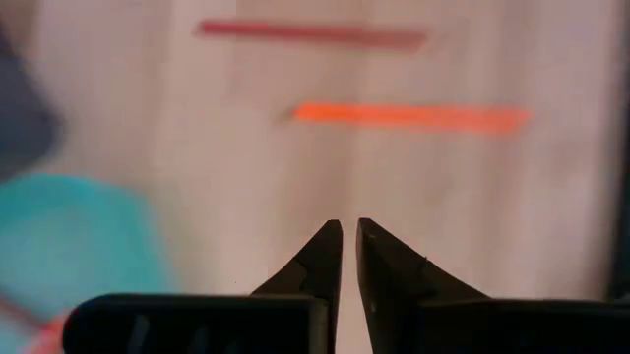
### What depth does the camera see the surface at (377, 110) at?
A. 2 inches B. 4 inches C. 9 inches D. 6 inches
C.

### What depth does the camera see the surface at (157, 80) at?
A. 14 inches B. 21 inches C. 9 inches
C.

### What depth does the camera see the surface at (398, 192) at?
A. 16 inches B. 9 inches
B.

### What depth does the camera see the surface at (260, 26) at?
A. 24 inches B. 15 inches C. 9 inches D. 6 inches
C.

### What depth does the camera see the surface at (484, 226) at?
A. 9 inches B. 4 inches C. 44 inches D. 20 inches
A.

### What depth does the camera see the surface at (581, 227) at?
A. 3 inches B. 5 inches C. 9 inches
C.

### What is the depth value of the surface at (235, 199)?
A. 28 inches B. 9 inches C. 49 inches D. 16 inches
B.

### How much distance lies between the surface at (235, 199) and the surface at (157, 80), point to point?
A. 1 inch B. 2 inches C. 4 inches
C.

